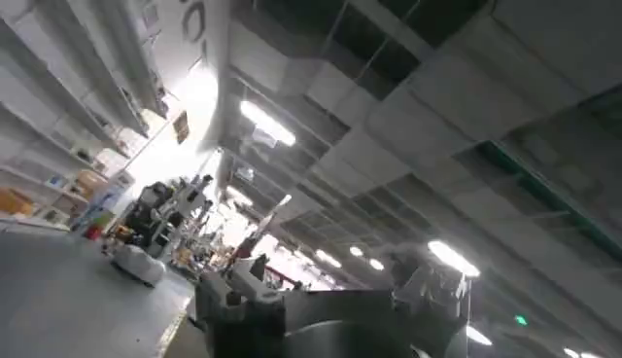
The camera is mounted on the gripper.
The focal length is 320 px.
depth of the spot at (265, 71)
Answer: approx. 5.25 meters
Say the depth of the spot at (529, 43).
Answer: approx. 2.28 meters
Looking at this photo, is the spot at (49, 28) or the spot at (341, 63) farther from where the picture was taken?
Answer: the spot at (341, 63)
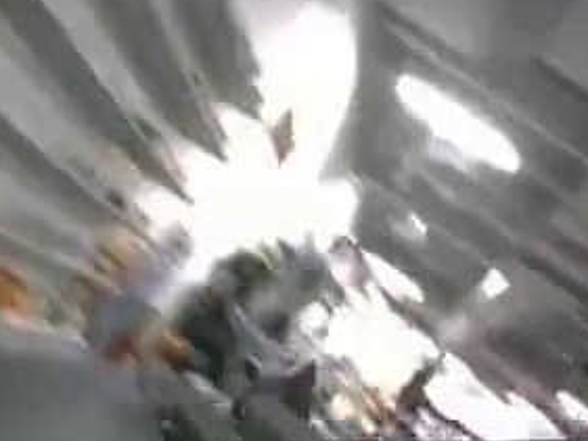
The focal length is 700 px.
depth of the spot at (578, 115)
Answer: approx. 5.58 meters
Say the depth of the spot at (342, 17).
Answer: approx. 5.33 meters
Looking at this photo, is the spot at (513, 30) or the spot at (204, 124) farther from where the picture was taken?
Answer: the spot at (513, 30)
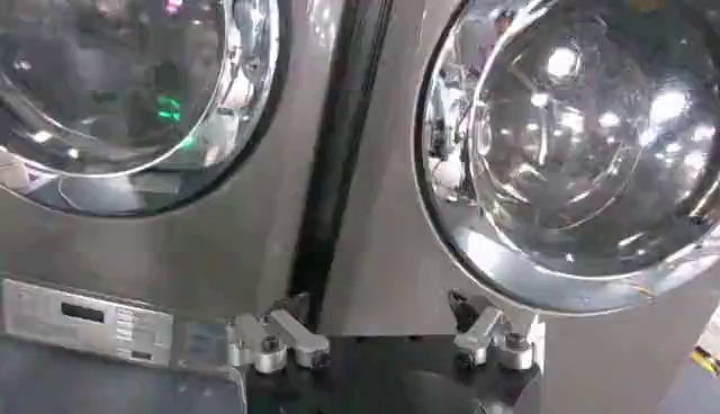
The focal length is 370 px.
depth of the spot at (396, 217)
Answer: approx. 0.63 meters
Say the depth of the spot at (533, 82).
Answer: approx. 0.56 meters
